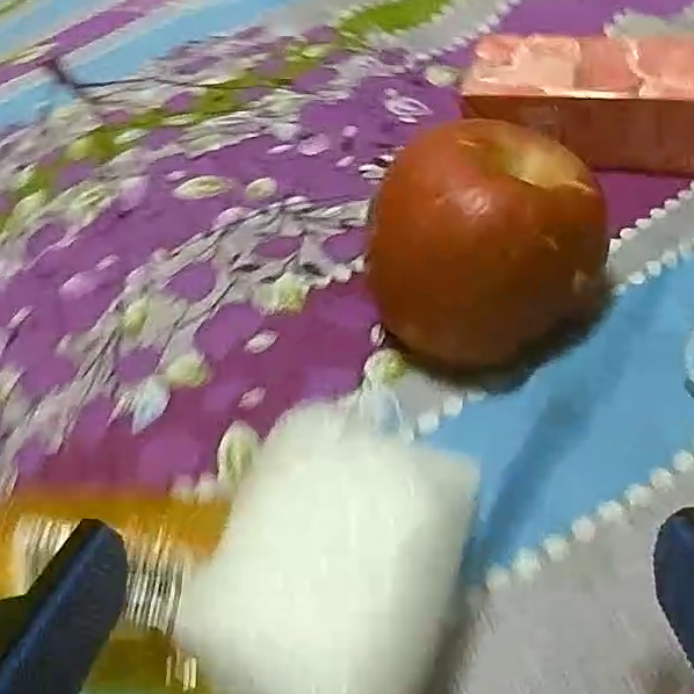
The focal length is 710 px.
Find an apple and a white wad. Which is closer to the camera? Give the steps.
Apple: at (486, 239), depth ≈ 18.7 cm
White wad: at (330, 594), depth ≈ 13.3 cm
Comparison: 13.3 < 18.7
Closer: white wad
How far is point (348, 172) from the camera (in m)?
0.293
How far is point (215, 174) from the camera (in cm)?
30.9
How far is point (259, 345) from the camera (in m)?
0.237
